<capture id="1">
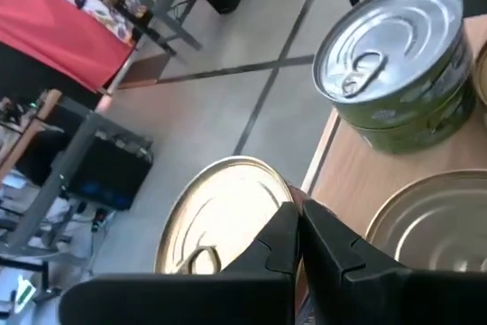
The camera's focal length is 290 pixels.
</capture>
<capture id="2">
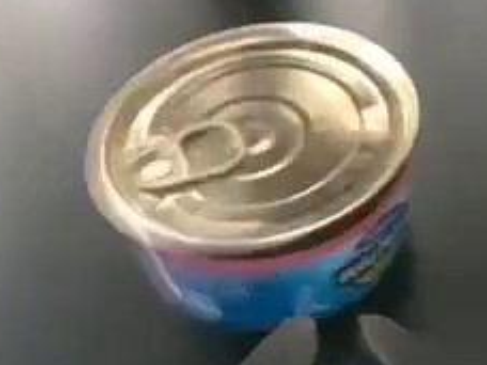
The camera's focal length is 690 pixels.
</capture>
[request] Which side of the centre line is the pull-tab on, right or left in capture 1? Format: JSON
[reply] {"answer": "right"}
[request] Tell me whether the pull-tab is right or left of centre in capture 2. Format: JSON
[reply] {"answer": "left"}
